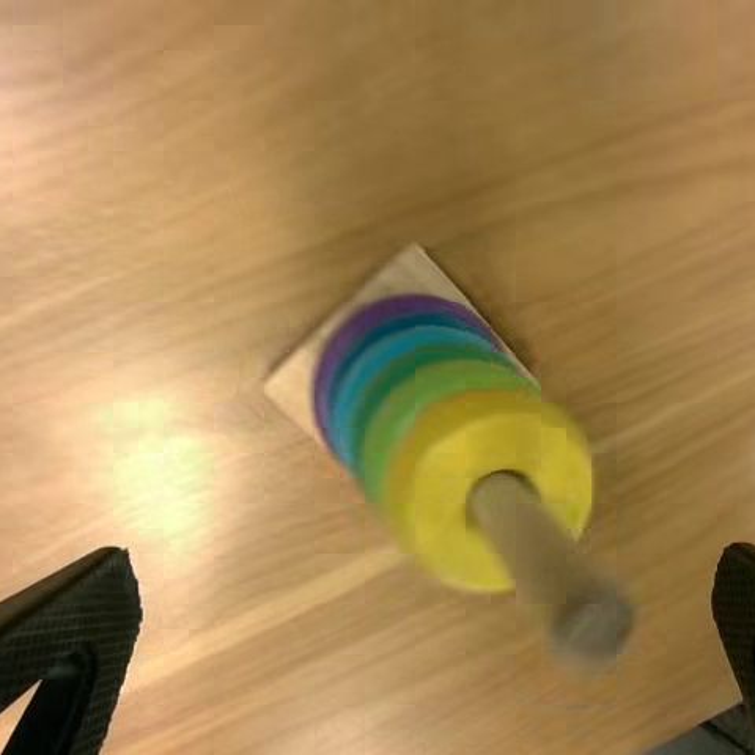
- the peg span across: 1.3 cm
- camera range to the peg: 10.7 cm
